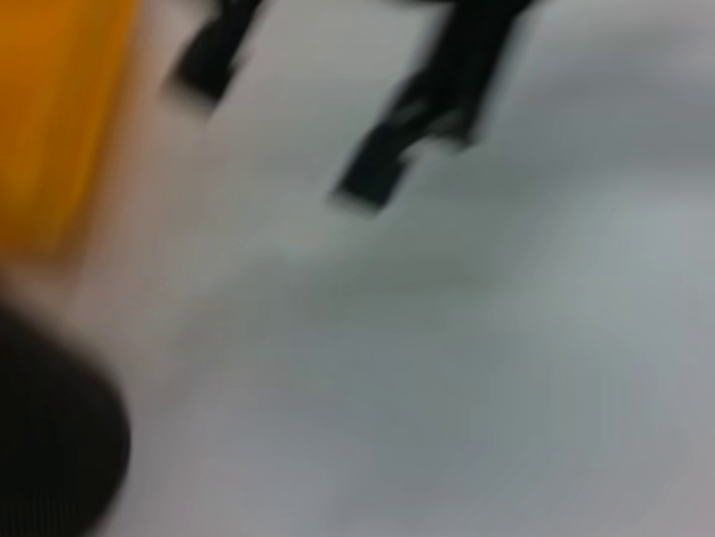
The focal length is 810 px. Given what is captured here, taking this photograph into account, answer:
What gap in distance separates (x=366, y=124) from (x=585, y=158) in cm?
8.9

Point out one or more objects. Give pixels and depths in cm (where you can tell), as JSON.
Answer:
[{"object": "yellow can", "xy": [31, 83]}, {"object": "pen holder", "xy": [21, 463], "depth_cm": 23.8}]

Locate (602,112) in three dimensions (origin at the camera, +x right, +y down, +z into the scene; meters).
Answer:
(0.098, -0.063, 0.325)

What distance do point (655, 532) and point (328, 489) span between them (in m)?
0.11

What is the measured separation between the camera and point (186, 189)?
0.33 metres

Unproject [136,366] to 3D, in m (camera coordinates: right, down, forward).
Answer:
(-0.083, 0.037, 0.307)

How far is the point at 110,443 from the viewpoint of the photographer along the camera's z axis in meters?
0.28

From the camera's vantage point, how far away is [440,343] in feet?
0.97

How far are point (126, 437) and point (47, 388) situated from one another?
53mm

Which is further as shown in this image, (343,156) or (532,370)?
(343,156)

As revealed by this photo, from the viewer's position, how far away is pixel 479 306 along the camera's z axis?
11.76 inches

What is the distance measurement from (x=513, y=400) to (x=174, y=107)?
18.9 centimetres

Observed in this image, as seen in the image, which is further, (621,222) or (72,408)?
(621,222)

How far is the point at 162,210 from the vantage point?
1.086ft

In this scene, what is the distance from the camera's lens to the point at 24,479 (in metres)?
0.24

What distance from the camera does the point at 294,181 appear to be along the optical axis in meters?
0.33

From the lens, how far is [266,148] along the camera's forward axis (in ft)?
1.11
